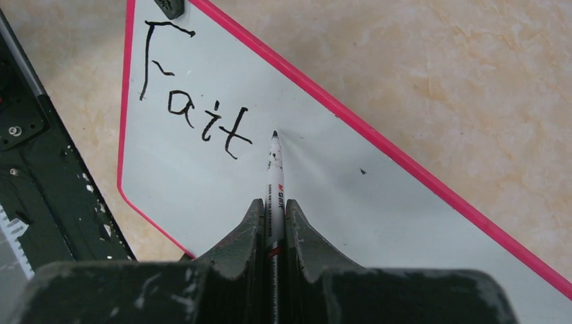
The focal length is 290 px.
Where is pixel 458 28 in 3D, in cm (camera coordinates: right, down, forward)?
(23.5, -18.5, 39.5)

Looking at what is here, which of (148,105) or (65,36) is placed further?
(65,36)

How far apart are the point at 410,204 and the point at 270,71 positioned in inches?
4.48

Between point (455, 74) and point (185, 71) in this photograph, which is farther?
point (455, 74)

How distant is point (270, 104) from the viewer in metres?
0.182

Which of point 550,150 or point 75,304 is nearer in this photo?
point 75,304

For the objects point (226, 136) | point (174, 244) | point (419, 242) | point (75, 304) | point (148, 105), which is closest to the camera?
point (75, 304)

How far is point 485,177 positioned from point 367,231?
280 millimetres

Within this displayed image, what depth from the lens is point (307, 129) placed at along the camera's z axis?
0.179 meters

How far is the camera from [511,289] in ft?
0.564

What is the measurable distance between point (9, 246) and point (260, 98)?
16.69 inches

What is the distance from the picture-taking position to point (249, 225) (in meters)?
0.100

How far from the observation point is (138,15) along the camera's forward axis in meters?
0.191

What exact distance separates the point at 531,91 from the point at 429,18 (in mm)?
170

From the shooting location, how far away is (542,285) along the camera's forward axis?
0.530 ft

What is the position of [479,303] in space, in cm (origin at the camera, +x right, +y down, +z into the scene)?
(2.1, 1.5, 3.2)

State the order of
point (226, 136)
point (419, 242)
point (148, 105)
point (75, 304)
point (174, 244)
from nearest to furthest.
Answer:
point (75, 304), point (419, 242), point (226, 136), point (148, 105), point (174, 244)

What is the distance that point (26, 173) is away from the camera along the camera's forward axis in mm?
382

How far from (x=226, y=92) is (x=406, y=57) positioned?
0.301m

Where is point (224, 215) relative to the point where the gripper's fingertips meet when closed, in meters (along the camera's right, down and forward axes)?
(-0.054, 0.028, 0.124)

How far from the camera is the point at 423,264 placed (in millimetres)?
193

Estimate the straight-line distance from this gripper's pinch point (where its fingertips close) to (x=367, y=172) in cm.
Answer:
6.1

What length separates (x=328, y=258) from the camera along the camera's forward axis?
7.4cm

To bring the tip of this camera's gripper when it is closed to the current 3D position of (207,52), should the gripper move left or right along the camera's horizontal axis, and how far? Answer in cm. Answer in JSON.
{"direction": "left", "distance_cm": 4.6}

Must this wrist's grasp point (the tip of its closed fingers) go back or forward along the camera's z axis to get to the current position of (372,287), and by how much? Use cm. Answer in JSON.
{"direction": "back", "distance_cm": 11.7}

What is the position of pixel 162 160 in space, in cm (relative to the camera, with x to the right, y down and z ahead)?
(-11.7, -0.3, 27.3)

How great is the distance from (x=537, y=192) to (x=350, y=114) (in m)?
0.376
